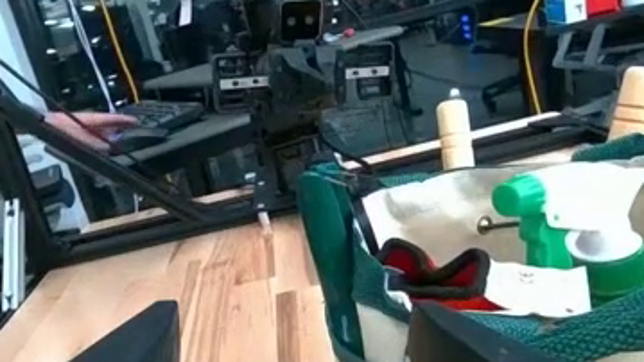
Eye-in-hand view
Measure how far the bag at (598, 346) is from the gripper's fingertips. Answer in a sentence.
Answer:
The separation between the fingertips and the bag at (598, 346) measures 104 millimeters.
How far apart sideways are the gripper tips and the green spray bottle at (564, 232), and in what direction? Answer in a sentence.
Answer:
With respect to the gripper tips, the lateral displacement of the green spray bottle at (564, 232) is 112 millimeters right.
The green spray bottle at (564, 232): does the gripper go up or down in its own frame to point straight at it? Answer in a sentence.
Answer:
In the gripper's frame, pointing straight at the green spray bottle at (564, 232) requires the gripper to move down.
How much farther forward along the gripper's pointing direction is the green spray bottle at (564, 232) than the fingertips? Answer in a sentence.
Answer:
The approach depth from the fingertips to the green spray bottle at (564, 232) is about 115 millimeters.
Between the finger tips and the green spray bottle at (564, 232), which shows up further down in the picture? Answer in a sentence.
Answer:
In the picture, the finger tips appear further down.
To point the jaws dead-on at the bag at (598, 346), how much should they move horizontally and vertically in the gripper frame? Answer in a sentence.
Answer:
The in-plane displacement from the gripper axis to the bag at (598, 346) amounts to 88 millimeters right and 34 millimeters down.
